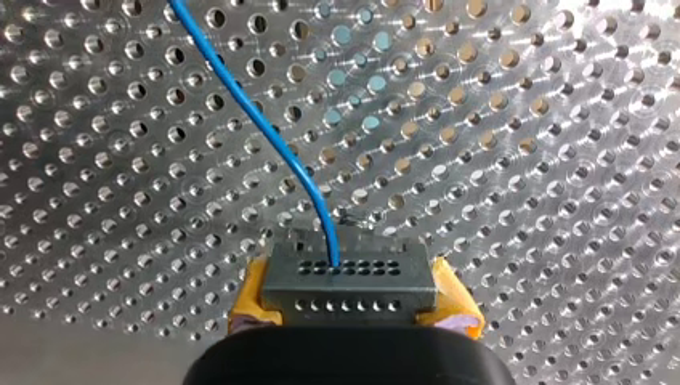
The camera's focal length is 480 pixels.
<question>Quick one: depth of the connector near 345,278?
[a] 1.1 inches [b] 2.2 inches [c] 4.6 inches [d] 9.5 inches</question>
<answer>c</answer>
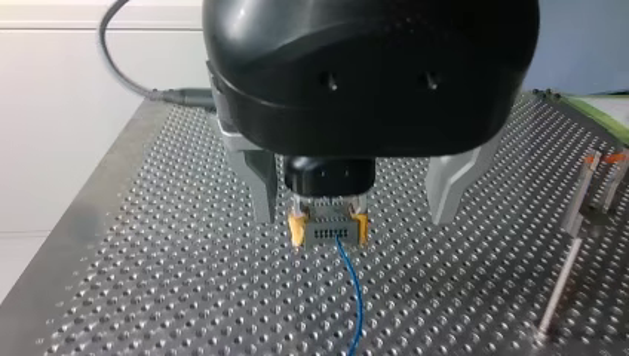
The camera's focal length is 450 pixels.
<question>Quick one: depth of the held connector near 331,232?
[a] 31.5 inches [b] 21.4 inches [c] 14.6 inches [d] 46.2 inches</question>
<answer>c</answer>
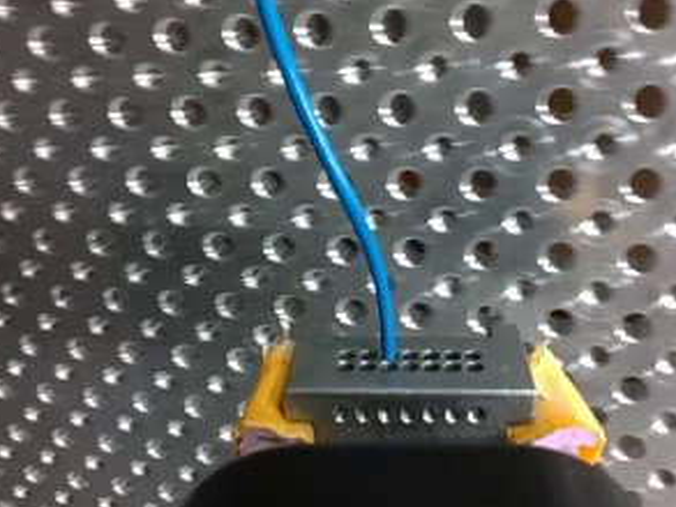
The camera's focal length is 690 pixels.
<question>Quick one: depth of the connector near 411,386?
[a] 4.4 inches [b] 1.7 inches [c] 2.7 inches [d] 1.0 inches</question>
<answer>a</answer>
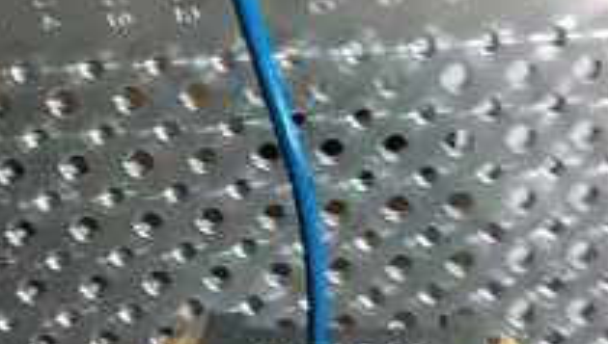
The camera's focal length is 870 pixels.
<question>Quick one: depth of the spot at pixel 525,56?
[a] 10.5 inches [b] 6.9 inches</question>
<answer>a</answer>
